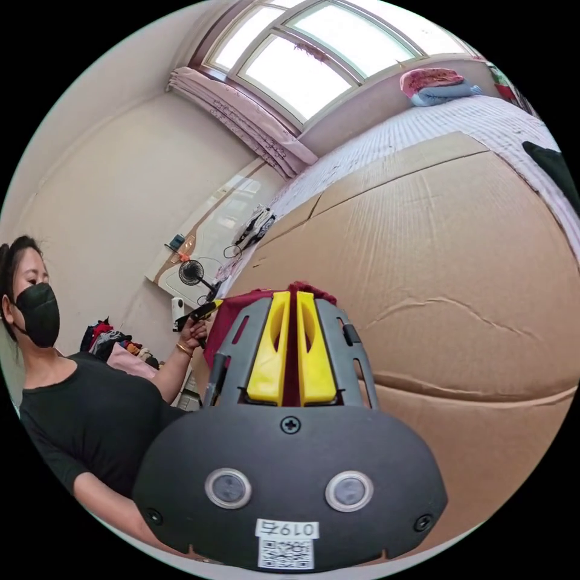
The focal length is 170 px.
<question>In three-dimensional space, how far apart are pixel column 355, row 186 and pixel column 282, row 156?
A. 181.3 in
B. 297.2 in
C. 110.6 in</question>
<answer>C</answer>
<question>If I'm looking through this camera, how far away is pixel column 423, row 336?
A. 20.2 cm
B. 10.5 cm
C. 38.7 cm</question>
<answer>A</answer>
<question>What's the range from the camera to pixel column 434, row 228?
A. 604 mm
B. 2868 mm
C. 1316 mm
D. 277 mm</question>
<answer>D</answer>
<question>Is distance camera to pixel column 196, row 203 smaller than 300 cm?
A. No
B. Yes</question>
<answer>B</answer>
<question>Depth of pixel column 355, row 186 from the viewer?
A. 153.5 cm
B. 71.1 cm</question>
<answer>B</answer>
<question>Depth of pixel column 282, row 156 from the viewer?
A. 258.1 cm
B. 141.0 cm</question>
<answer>A</answer>
